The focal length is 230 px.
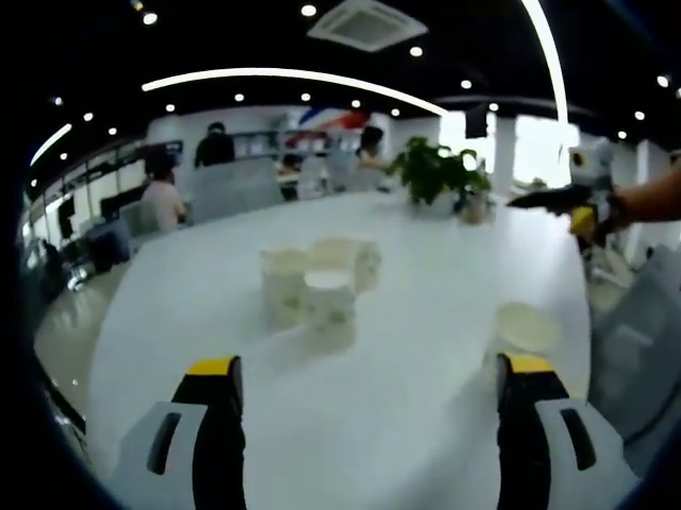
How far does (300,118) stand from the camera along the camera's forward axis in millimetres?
4548

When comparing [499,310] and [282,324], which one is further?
[282,324]

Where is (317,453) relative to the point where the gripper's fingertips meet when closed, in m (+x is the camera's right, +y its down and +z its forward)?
(-0.035, 0.107, 0.009)

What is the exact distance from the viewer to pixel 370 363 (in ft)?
0.753

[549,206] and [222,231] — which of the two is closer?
[549,206]

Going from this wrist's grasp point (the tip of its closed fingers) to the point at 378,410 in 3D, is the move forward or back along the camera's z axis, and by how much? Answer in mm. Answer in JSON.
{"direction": "forward", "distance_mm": 52}

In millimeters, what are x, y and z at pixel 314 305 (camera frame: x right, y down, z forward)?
(-49, 45, 225)

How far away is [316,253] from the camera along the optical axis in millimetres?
306

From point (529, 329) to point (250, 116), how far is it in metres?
5.514

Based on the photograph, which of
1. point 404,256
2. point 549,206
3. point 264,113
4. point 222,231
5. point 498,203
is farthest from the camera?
point 264,113

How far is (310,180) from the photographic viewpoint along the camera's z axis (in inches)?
105.34

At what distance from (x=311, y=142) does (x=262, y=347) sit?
5.691 meters

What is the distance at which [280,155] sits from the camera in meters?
4.538

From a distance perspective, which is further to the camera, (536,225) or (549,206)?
(536,225)

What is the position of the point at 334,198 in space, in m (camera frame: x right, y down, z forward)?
(-0.150, -0.335, 1.167)

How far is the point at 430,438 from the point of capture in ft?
0.474

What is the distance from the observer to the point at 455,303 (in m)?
0.328

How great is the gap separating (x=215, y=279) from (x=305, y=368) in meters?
0.298

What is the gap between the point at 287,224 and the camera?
2.341 feet

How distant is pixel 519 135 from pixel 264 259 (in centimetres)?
600.6

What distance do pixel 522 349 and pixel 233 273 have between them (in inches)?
18.89

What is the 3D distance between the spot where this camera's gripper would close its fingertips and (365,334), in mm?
154

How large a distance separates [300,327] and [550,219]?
1.435m

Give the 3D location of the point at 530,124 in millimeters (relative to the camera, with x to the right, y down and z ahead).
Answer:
(3907, -3187, 3466)

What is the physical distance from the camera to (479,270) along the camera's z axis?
1.396ft

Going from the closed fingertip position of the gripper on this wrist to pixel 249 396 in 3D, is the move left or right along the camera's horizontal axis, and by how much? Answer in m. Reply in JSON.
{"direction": "left", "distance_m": 0.111}

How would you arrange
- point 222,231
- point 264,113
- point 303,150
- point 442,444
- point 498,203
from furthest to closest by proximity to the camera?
point 303,150 > point 264,113 > point 498,203 > point 222,231 > point 442,444
